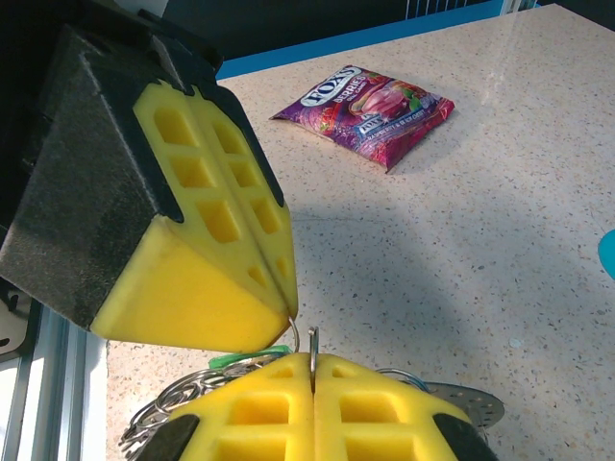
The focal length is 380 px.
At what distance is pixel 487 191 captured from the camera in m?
0.354

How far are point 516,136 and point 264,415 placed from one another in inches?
16.76

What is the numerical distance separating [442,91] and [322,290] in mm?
317

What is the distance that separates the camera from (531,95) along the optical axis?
17.60 inches

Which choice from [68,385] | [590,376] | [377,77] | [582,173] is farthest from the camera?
[377,77]

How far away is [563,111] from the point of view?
1.390ft

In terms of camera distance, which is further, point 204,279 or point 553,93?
point 553,93

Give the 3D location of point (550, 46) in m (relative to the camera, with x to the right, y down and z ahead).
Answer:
(0.336, -0.262, 0.519)

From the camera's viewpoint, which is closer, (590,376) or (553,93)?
(590,376)

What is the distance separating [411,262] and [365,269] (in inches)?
1.52

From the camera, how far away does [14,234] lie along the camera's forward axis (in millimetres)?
84

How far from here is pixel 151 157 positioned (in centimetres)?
7.1

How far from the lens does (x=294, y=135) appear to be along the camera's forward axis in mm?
429

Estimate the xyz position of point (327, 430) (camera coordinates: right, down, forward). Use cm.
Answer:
(0.3, 3.1, 6.0)

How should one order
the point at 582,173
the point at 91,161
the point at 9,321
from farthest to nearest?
the point at 582,173 → the point at 9,321 → the point at 91,161

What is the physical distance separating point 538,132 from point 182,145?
434mm

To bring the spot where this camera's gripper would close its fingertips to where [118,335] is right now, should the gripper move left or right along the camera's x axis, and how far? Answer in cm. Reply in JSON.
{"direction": "left", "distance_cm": 4.1}

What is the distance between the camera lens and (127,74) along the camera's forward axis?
7.6 cm

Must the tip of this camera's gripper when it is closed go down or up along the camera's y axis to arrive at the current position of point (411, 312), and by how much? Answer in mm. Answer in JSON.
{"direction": "down", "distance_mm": 24}

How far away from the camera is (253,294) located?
8.0cm

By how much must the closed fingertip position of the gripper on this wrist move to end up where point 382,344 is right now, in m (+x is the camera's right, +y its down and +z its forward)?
(0.051, 0.044, 0.175)

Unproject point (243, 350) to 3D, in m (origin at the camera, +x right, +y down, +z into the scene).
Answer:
(-0.015, 0.027, 0.089)

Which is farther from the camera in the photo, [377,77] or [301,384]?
[377,77]

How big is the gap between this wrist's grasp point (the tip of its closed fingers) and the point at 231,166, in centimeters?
5.6

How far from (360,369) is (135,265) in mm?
51

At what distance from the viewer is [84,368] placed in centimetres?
27.8

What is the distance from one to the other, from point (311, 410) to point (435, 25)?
2.230 feet
